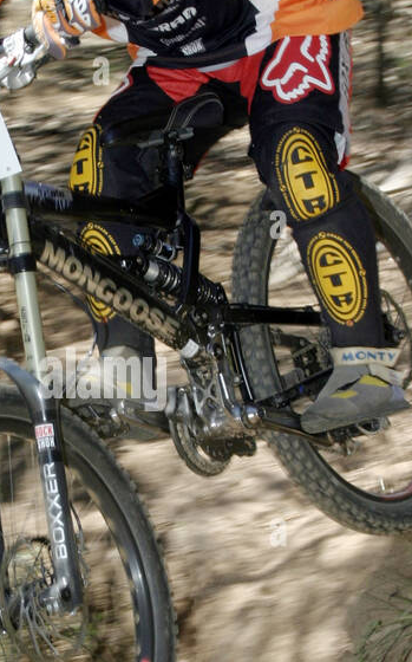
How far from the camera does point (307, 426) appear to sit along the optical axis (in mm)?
3667

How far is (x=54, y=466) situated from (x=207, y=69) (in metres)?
1.13

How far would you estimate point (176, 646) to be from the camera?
3440mm

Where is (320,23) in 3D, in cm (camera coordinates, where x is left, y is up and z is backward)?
(-27, 74, -353)

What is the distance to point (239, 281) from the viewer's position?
13.1 feet

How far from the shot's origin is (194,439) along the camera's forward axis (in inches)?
138

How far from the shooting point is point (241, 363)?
3.70 metres

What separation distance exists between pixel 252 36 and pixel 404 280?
1.29m

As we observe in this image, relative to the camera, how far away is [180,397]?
3484 mm

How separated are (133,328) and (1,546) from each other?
0.87m

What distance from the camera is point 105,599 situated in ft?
11.9

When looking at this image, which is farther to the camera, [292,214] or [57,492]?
[292,214]

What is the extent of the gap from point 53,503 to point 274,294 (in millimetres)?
2138

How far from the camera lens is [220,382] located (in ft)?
11.7

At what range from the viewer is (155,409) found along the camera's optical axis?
11.2 ft

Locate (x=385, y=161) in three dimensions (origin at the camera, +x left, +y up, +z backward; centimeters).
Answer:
(-69, 65, -566)

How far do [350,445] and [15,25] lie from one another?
319 cm

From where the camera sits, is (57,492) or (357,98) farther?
(357,98)

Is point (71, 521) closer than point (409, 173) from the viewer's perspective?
Yes

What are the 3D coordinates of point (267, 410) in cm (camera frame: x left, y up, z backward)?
(-15, -20, -359)

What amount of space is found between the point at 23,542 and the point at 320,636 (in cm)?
116

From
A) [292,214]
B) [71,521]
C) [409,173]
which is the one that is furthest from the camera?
[409,173]

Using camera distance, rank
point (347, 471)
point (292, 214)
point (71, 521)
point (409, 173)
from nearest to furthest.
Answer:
point (71, 521) < point (292, 214) < point (347, 471) < point (409, 173)
